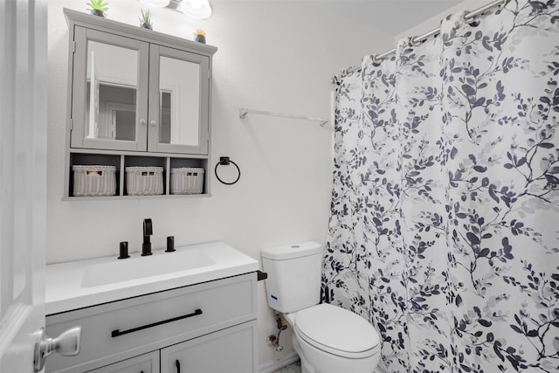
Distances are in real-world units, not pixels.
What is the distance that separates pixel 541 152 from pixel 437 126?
17.2 inches

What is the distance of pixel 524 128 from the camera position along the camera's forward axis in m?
1.08

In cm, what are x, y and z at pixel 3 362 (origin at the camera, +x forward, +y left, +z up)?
(36, 36, -23)

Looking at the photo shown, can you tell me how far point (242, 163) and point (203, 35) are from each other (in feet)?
2.41

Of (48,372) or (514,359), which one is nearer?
(48,372)

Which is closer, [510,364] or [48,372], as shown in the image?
[48,372]

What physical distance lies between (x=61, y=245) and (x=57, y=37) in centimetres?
96

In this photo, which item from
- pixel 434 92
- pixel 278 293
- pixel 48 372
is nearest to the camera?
pixel 48 372

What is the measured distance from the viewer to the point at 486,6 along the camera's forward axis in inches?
45.7

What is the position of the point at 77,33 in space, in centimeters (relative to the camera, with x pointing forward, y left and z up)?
(117, 85, 65)

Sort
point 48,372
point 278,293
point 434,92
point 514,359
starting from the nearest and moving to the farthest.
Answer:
point 48,372 < point 514,359 < point 434,92 < point 278,293

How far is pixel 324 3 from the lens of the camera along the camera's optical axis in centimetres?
202

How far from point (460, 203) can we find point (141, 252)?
1530 mm

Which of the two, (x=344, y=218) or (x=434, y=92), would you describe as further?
(x=344, y=218)

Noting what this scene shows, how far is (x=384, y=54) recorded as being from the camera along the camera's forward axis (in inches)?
65.4

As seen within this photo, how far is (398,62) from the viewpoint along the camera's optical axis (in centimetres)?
153

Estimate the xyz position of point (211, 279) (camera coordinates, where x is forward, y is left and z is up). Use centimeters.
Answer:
(116, 28, -39)

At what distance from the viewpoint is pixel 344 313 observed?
5.37 ft

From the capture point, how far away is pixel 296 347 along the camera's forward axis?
175 centimetres

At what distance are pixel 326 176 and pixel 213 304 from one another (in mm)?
1261

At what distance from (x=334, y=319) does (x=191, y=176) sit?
44.3 inches

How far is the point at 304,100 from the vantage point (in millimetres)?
2002

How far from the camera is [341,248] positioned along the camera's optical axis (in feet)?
6.57
